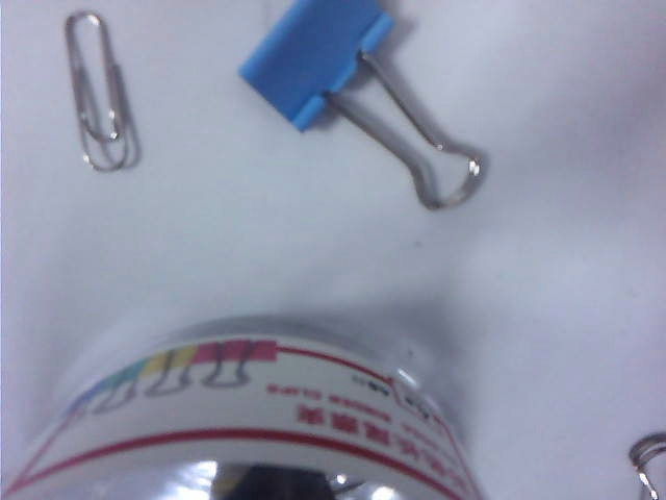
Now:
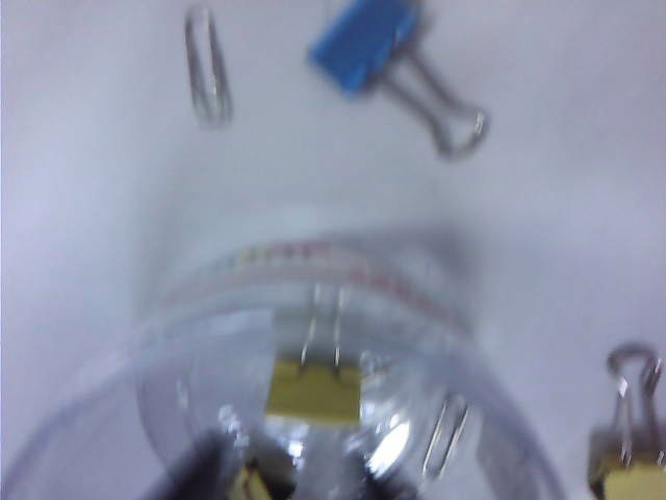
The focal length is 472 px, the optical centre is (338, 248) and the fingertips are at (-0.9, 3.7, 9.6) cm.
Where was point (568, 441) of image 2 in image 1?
out of view
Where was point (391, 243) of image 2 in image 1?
[362, 321]
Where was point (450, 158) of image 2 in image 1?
[434, 212]
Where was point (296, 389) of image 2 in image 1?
out of view
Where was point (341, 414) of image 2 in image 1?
out of view
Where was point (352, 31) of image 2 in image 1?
[300, 43]
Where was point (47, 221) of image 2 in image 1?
out of view
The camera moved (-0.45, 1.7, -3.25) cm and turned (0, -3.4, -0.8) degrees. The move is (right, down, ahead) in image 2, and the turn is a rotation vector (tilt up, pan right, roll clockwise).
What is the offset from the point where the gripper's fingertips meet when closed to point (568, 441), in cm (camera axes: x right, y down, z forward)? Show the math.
Match in image 1: out of view, so can't triangulate
Depth ≈ 14.7 cm
Right of the camera = (x − centre x) × depth / focal length = (568 − 338) × 14.7 / 472 = 7.2 cm
Down from the camera = (y − centre y) × depth / focal length = (441 − 248) × 14.7 / 472 = 6.0 cm
Offset = (right, down, depth) − fingertips = (7.2, 6.0, 14.7) − (-0.9, 3.7, 9.6) = (8.1, 2.3, 5.1) cm
Is that point where the fingertips would close? no
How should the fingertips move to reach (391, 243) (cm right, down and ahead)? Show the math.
Match in image 1: (362, 321)
Lens distortion: small
Corrected for the turn = (362, 321) rotated by (0, 3.4, 0.8) degrees = (389, 322)
Shift in y = 322 − 243 = 79 px
Pixels from centre = 322 − 248 = 74 px
Depth = (focal length × move down − pixels from centre × move ahead) / shift = (472 × 1.7 − 74 × (-3.25)) / 79 = (802.4 − (-240.5)) / 79 = 1042.9 / 79 = 13.2 cm
Right of the camera = (x − centre x) × depth / focal length = (391 − 338) × 13.2 / 472 = 1.5 cm
Down from the camera = (y − centre y) × depth / focal length = (243 − 248) × 13.2 / 472 = -0.1 cm
Offset = (right, down, depth) − fingertips = (1.5, -0.1, 13.2) − (-0.9, 3.7, 9.6) = (2.4, -3.8, 3.6) cm
Is that point where the fingertips would close? no
